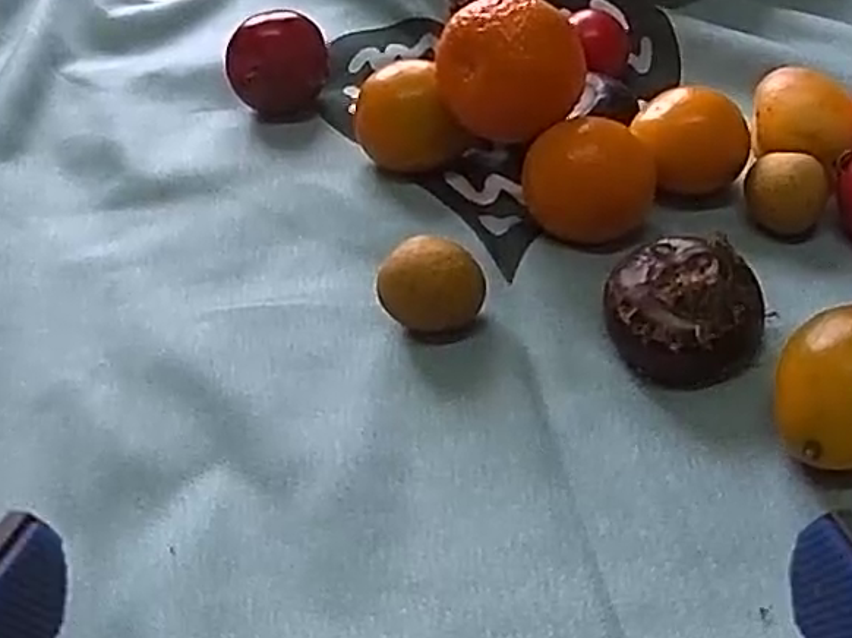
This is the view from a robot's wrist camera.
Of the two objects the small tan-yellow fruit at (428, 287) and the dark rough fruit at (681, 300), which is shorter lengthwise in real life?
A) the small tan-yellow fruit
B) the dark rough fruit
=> A
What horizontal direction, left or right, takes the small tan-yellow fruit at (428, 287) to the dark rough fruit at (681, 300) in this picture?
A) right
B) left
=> A
